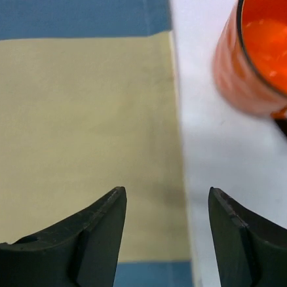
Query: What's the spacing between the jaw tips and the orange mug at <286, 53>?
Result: The distance separating the orange mug at <286, 53> from the fingertips is 0.16 m.
